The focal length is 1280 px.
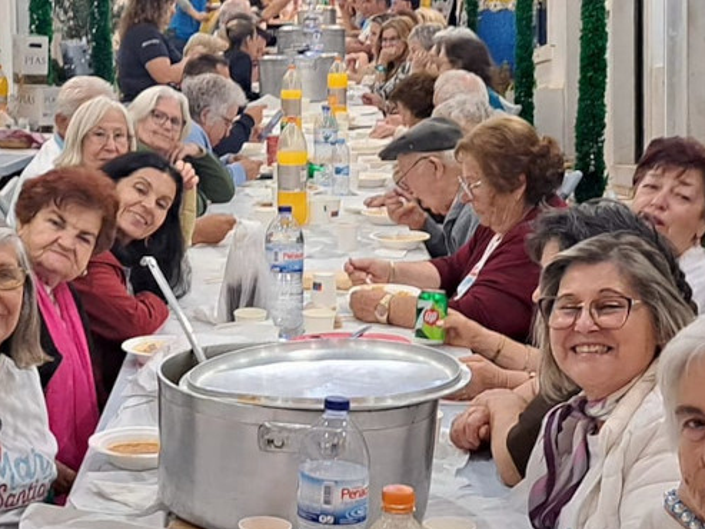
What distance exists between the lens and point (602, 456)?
2038 millimetres

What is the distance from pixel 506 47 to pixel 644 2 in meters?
2.55

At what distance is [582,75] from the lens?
22.5ft

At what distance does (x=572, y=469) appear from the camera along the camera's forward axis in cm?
212

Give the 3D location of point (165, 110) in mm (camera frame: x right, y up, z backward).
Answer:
(-730, 599, -4942)

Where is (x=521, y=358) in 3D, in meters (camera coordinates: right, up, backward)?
(0.41, -0.23, -3.26)

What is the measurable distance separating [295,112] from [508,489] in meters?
3.97

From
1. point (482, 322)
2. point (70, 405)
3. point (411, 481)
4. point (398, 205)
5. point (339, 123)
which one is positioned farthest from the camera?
point (339, 123)

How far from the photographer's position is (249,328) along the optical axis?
3.64 m

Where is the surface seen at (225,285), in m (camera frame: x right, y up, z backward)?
(-0.39, -0.06, -3.87)

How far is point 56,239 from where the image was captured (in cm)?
291

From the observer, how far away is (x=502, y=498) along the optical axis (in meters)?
2.36

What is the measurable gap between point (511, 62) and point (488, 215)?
9006mm

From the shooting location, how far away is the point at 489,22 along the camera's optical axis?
12.3 meters

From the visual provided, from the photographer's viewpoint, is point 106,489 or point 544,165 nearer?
point 106,489

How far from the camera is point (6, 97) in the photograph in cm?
940

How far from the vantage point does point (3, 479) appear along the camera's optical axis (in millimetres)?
2348

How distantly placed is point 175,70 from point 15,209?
4.72 metres

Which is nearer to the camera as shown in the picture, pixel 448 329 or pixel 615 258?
pixel 615 258

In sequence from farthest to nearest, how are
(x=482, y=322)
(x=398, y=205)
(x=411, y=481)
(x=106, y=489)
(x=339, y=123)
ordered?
(x=339, y=123)
(x=398, y=205)
(x=482, y=322)
(x=106, y=489)
(x=411, y=481)

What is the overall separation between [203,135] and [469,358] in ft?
10.7

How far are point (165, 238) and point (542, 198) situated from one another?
120 cm

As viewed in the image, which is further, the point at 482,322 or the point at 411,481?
the point at 482,322
